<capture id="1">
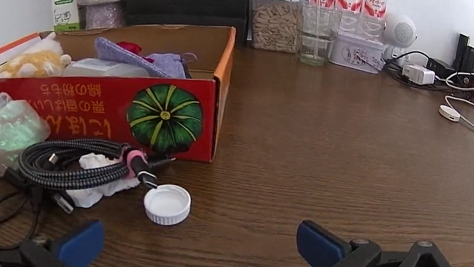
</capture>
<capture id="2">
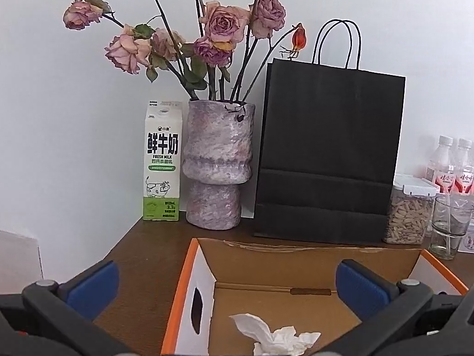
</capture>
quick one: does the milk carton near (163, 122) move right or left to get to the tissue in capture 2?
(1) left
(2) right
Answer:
2
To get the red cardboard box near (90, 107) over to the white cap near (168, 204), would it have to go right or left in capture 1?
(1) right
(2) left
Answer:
1
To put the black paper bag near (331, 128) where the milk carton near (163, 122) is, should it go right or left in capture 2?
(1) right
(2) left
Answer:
2
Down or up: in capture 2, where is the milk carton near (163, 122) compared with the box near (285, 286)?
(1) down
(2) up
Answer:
2
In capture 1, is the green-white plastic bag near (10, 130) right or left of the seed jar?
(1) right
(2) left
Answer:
2
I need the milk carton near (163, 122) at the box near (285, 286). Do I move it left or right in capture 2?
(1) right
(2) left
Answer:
1
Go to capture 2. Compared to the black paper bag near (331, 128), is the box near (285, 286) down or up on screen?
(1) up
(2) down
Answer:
2
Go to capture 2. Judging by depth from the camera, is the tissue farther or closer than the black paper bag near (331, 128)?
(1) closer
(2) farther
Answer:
1
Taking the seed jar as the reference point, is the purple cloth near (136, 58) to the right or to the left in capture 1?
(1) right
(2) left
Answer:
2
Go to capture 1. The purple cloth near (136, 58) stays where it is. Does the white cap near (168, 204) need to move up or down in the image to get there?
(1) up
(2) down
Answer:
1
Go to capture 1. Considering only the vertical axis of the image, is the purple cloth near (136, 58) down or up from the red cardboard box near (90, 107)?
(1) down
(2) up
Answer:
2
